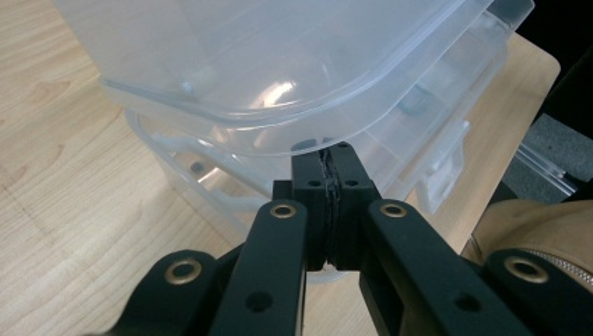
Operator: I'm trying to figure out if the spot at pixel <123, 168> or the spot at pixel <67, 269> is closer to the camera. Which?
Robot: spot at pixel <67, 269>
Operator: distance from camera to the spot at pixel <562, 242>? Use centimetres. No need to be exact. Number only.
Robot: 28
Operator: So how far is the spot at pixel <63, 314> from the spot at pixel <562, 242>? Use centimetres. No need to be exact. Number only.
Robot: 43
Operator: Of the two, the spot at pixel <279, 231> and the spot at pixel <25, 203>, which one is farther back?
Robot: spot at pixel <25, 203>
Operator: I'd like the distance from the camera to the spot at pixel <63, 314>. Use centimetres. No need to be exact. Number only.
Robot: 23
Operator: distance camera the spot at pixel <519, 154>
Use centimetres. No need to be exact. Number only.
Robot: 120
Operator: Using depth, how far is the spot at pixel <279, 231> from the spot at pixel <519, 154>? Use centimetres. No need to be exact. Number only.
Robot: 145
